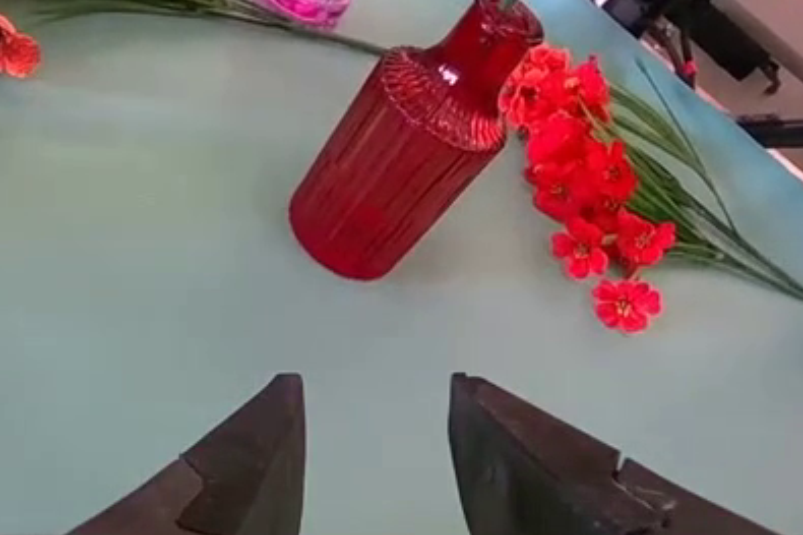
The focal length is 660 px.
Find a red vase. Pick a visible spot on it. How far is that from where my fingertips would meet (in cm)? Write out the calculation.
Where the fingertips would meet: at (383, 402), depth ≈ 11.0 cm
Red vase: at (419, 137), depth ≈ 24.3 cm
Forward = object depth - fingertip depth = 24.3 - 11.0 = 13.3 cm
Right of the fingertips ≈ 2.6 cm
Down from the fingertips ≈ -7.4 cm
Straight-line distance = √(forward² + right² + down²) = √(13.3² + 2.6² + (-7.4)²) = 15.4 cm
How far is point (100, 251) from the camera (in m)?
0.245
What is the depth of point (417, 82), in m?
0.245
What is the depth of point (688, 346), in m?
0.396
